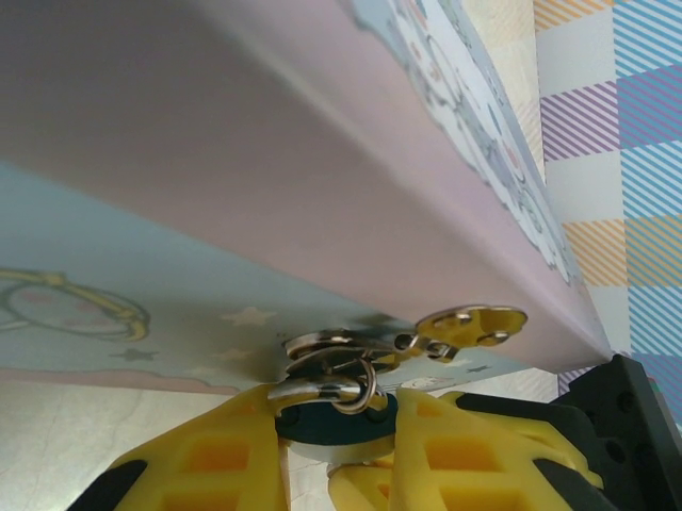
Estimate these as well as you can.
range to point (564,400): 0.149 meters
point (498,434) distance from lens: 0.070 meters
point (574,58) depth estimate: 0.545 meters
point (666,474) depth estimate: 0.112 meters
front-most of point (658,109), point (304,340): point (304,340)
